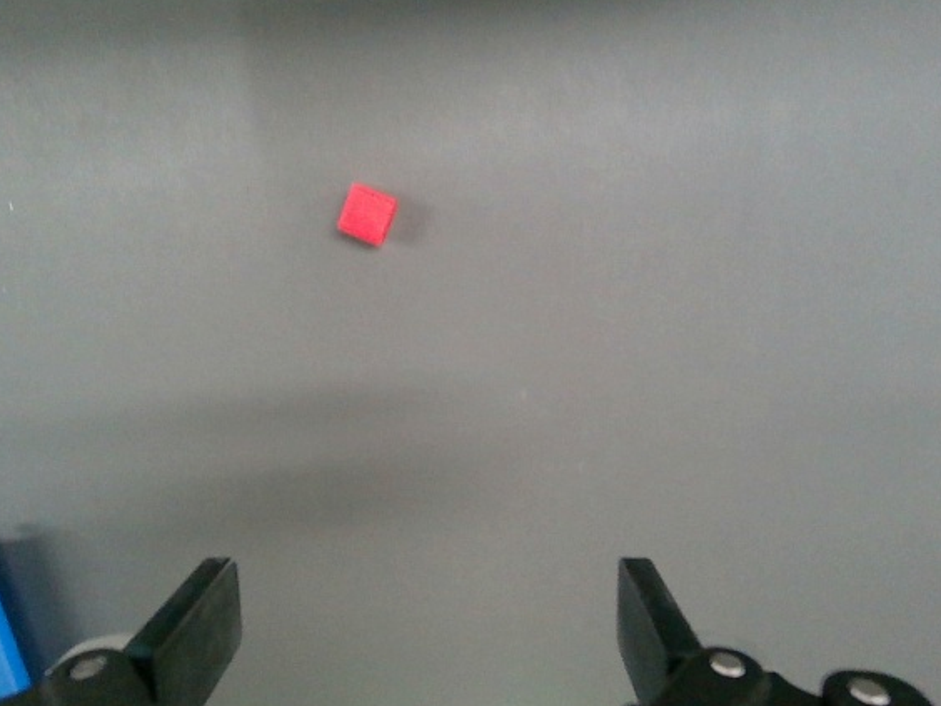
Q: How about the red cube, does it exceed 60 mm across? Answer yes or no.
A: no
